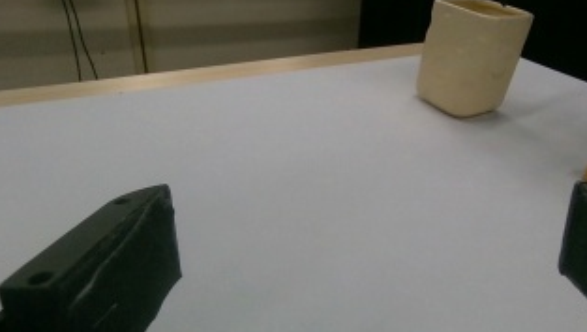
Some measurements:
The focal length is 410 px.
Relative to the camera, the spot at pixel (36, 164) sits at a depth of 0.313 m.
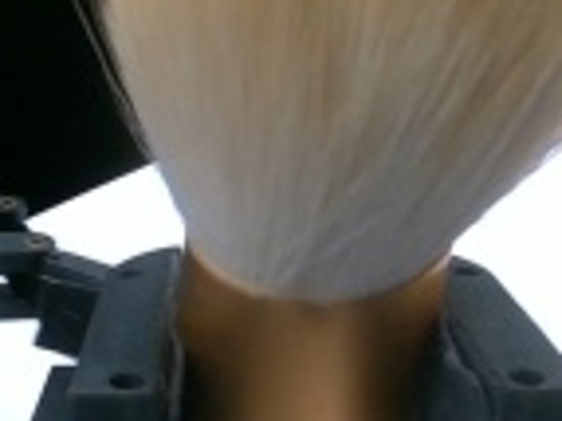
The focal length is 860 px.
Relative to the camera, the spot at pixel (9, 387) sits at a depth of 0.370 m.
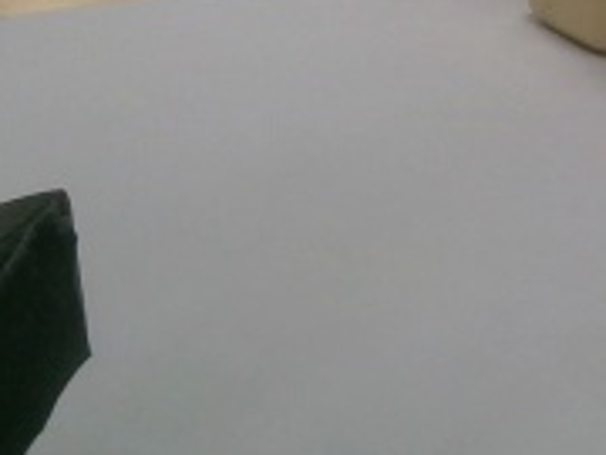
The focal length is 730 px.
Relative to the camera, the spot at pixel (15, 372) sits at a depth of 0.080 m.
